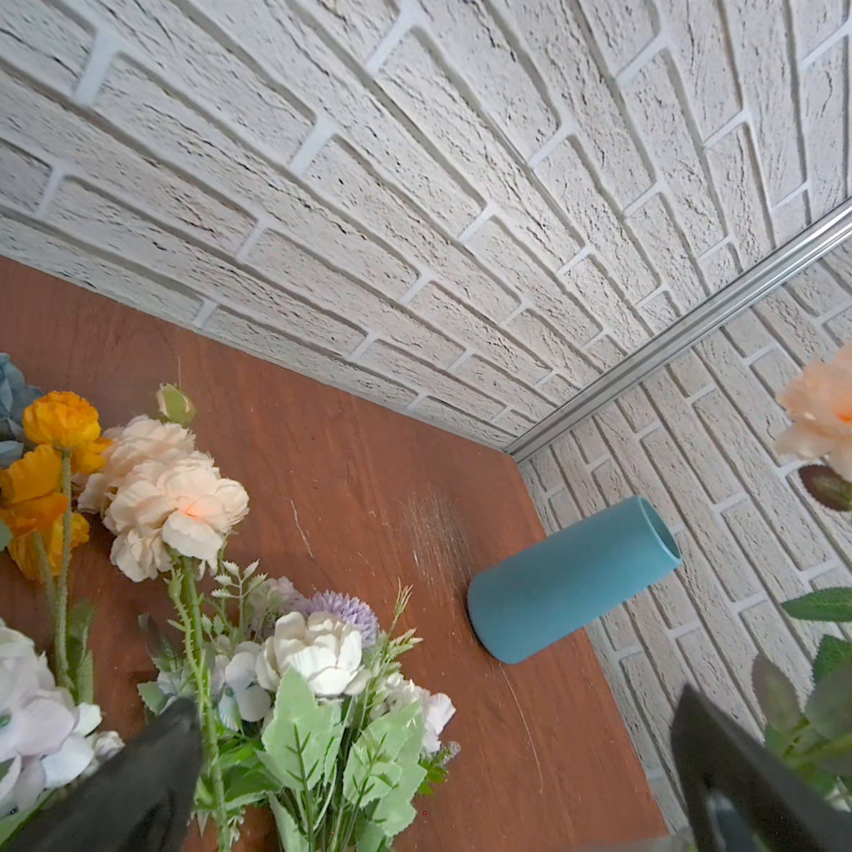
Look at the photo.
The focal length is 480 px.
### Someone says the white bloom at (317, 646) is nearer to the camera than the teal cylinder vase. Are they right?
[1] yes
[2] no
[1]

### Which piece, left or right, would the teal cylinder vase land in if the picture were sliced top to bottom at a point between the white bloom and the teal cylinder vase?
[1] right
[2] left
[1]

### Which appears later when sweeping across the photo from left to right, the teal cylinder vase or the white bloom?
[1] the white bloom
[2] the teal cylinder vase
[2]

